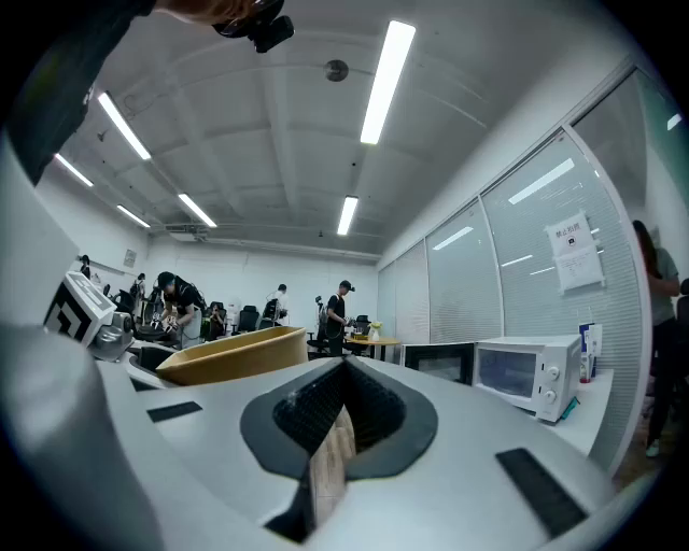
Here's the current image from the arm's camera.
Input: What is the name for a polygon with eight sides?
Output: An octagon
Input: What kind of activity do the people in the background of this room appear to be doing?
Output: Working at tables with equipment
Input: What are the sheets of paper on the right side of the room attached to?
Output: The glass partition
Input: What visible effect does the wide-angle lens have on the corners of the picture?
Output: They are dark and rounded off
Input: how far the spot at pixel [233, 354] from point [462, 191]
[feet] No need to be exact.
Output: 8 ft
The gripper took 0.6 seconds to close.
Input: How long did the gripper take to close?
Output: The gripper took 0.6 seconds to close.
